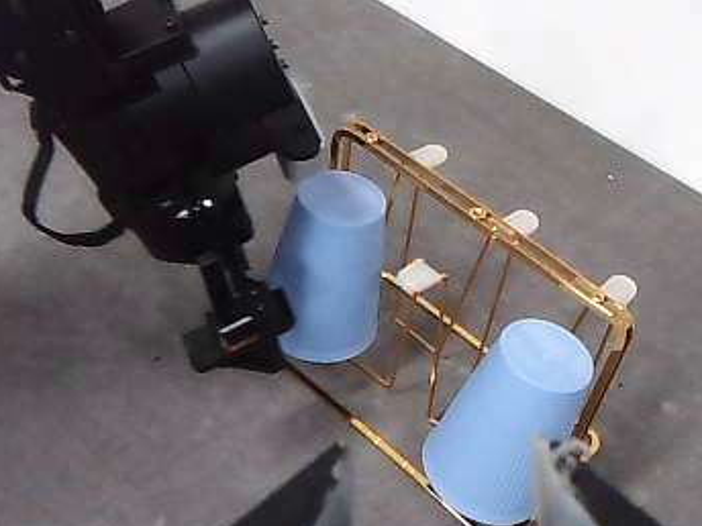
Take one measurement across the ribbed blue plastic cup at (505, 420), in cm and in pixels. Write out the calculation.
Real size: about 12.5 cm
Endpoints: (463, 512), (550, 323)
Size in the image = sqrt((550 - 463)^2 + (512 - 323)^2) = 208 px
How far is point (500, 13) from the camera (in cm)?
95.2
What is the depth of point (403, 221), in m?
0.78
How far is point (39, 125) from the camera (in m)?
0.42
